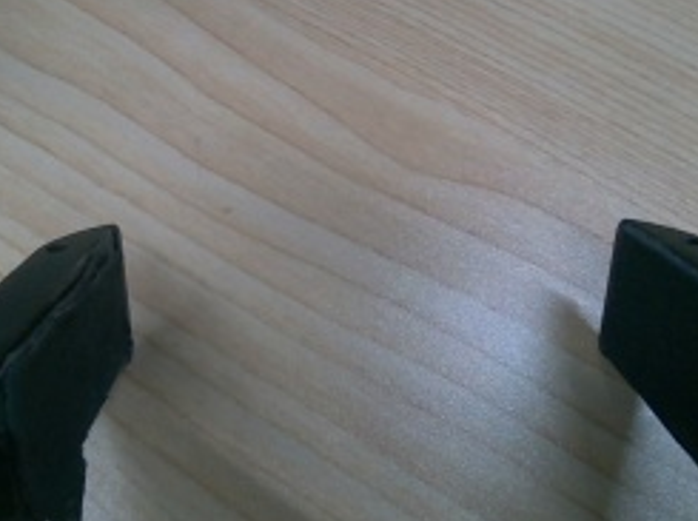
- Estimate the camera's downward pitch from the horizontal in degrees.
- 66°
